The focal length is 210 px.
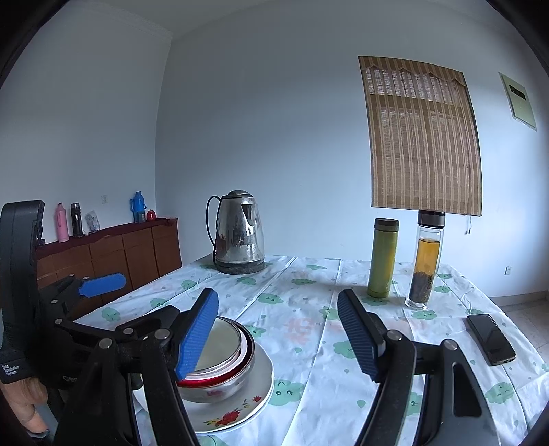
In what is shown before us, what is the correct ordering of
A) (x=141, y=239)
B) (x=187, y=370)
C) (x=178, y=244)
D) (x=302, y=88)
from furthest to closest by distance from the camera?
1. (x=178, y=244)
2. (x=141, y=239)
3. (x=302, y=88)
4. (x=187, y=370)

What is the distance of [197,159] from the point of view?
211.4cm

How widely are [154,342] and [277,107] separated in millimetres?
2067

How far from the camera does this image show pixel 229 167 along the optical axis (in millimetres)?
1994

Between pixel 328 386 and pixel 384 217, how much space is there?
1671 millimetres

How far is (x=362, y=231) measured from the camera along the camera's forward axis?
66.82 inches

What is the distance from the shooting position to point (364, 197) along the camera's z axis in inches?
64.68

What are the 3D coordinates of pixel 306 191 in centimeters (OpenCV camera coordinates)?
(26.1, -38.3, 179.1)

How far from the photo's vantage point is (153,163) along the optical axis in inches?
92.85

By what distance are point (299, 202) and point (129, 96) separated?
2542mm

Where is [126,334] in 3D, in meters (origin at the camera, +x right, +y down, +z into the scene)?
(-0.084, 0.055, 0.086)

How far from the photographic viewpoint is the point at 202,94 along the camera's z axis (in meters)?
1.947

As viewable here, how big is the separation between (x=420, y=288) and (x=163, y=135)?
2.964 meters

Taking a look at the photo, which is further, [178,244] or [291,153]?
[178,244]

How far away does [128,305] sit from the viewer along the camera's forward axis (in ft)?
1.288

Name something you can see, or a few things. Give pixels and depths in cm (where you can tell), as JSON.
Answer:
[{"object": "dark phone", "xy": [490, 337]}, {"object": "bowls", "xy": [223, 347], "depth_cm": 19.4}, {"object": "plate", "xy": [250, 404], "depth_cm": 16.3}]

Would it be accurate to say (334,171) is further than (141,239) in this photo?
No

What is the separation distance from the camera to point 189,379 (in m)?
0.142
